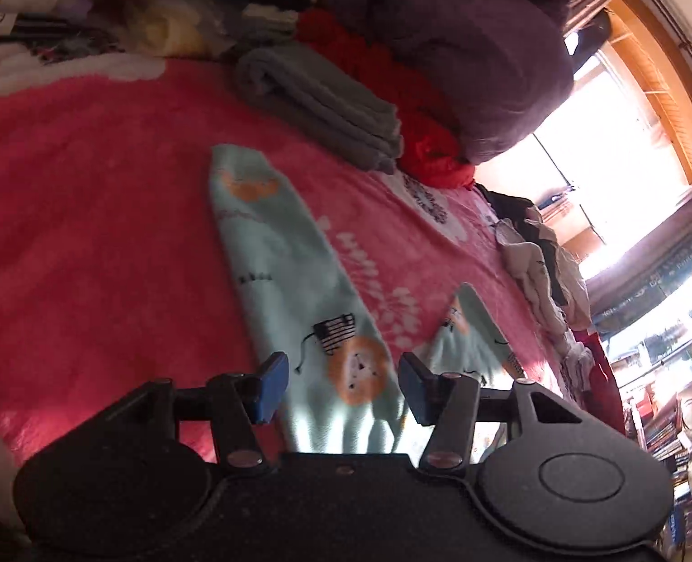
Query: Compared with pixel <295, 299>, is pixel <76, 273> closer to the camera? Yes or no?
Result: Yes
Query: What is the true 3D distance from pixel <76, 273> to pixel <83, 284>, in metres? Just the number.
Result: 0.008
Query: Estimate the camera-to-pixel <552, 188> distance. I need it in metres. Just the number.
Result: 2.990
